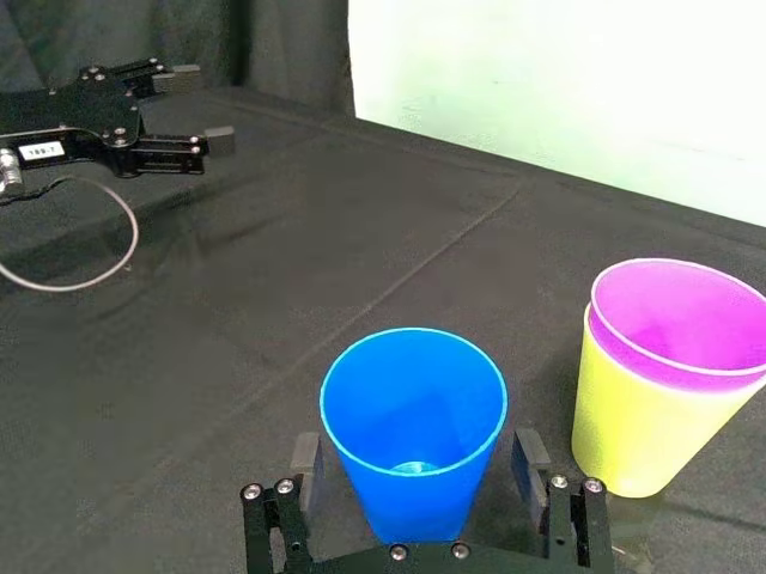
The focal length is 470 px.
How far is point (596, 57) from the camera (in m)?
0.633
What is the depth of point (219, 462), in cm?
23.7
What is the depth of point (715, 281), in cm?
18.5
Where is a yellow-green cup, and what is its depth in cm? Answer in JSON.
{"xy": [639, 429], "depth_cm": 17.4}
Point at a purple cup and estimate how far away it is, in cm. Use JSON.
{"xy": [682, 323], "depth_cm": 20.0}
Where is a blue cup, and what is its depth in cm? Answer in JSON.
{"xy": [413, 401], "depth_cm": 20.7}
